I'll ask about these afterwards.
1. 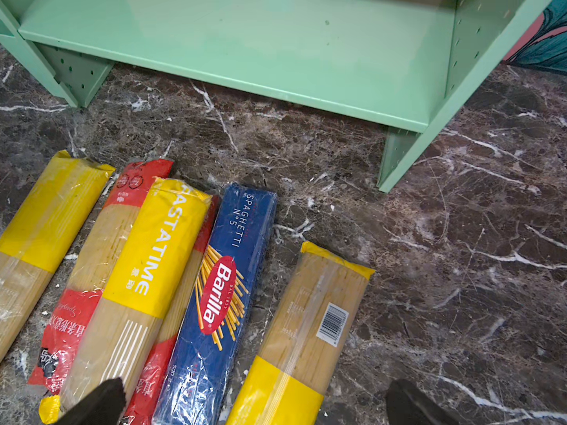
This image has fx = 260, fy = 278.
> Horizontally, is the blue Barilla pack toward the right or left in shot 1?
left
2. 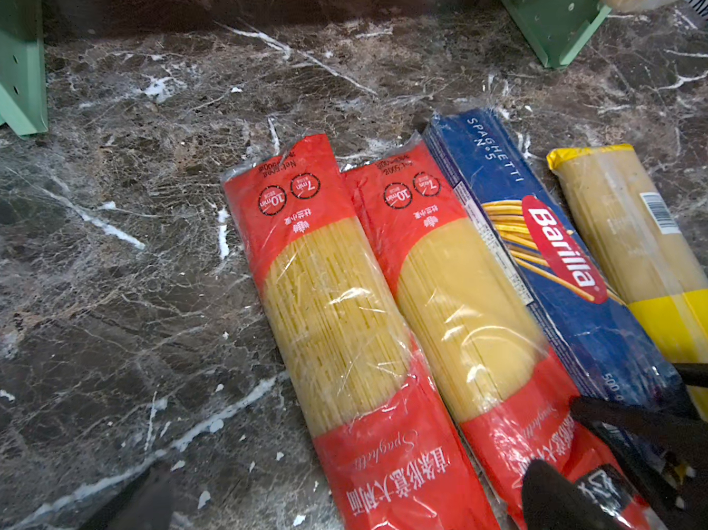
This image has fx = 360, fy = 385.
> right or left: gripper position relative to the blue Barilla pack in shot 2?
left
